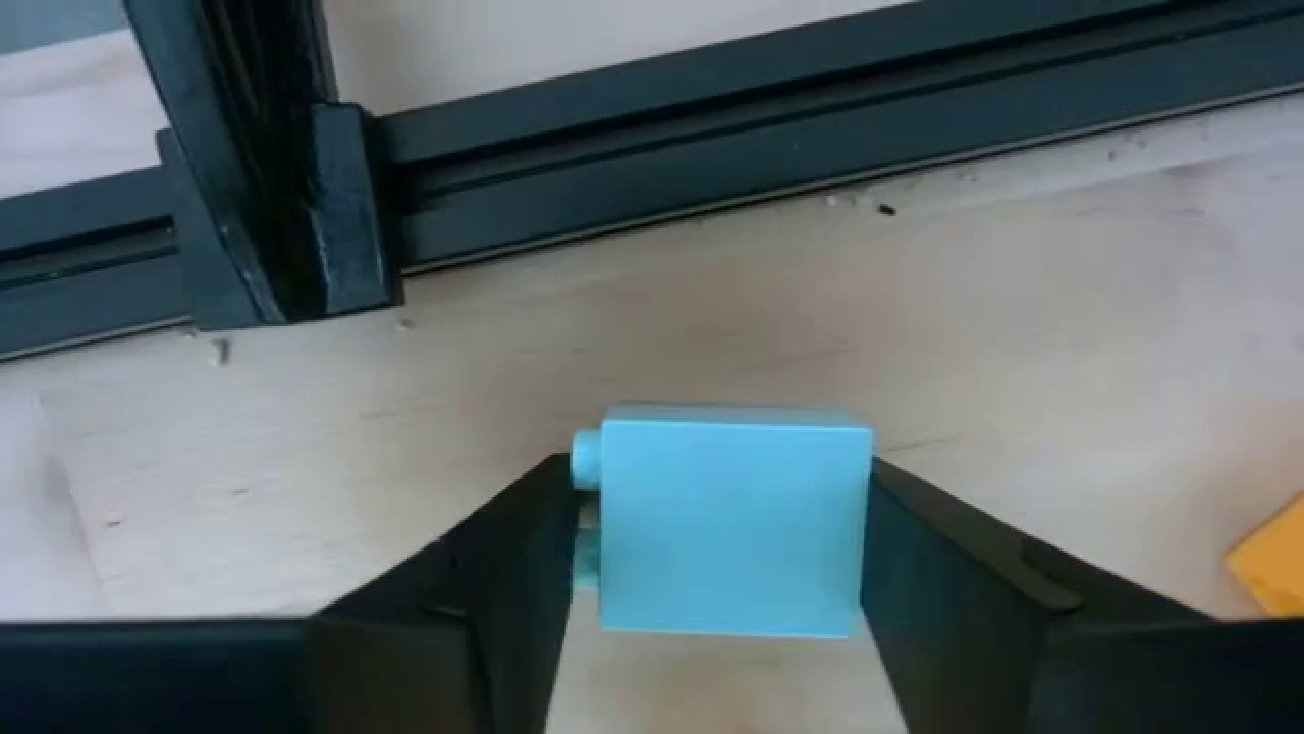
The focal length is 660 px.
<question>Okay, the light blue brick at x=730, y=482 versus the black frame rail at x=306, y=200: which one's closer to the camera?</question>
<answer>The black frame rail, I think.</answer>
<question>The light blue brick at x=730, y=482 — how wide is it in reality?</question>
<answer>Looks like 3.7 cm.</answer>
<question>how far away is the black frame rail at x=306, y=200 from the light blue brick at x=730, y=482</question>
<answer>6.4 cm</answer>
